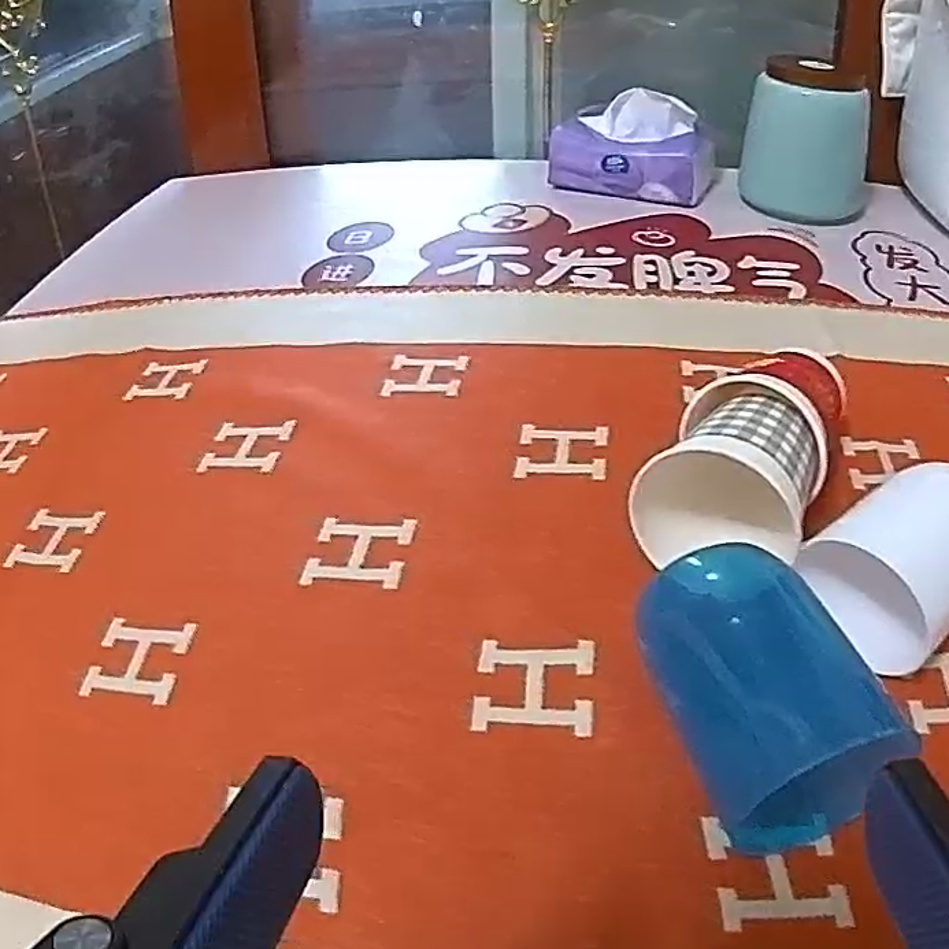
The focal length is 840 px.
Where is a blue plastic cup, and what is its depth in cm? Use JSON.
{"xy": [766, 712], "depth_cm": 24.8}
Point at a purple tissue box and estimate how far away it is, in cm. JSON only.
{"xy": [634, 151], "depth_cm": 67.1}
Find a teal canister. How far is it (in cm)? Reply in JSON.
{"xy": [804, 136], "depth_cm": 62.7}
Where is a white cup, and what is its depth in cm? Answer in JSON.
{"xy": [908, 562], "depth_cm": 30.1}
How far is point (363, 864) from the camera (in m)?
0.263
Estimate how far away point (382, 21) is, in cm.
71.2
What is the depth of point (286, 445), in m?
0.427
